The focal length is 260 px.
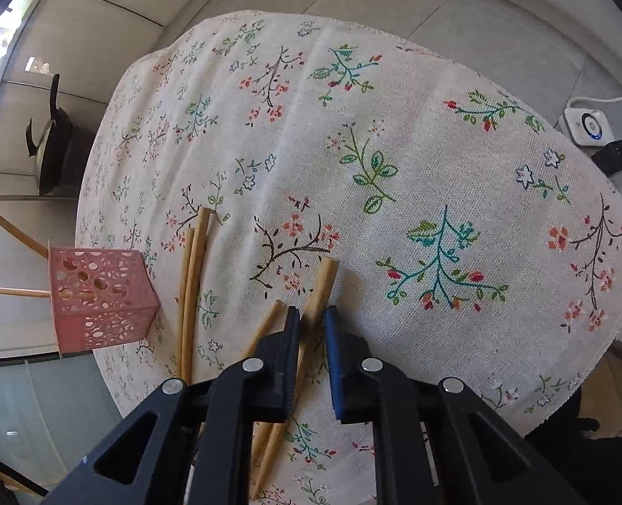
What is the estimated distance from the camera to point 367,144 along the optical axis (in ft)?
0.369

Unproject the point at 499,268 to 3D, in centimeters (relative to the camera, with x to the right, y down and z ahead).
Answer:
(7.6, 0.6, 8.5)

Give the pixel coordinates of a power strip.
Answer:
(588, 126)

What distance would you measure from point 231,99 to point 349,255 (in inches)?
5.42

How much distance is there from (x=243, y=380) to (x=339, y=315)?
6.1 centimetres

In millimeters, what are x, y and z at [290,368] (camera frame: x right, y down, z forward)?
(-7, 39, 82)

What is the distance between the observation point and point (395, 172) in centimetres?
10.7

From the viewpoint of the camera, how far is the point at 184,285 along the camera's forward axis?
171mm

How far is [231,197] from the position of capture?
0.154 metres

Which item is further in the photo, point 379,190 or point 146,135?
point 146,135

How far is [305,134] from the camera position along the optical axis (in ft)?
0.419

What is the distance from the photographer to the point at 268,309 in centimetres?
14.0

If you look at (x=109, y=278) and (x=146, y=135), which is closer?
(x=109, y=278)

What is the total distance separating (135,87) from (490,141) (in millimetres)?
410

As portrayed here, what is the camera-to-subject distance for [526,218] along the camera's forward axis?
79mm

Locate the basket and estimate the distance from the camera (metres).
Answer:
(97,296), 0.153 metres

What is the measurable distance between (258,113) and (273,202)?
0.061m

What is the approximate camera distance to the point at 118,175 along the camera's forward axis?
0.834ft

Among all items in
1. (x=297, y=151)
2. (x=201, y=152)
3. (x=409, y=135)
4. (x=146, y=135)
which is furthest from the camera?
(x=146, y=135)
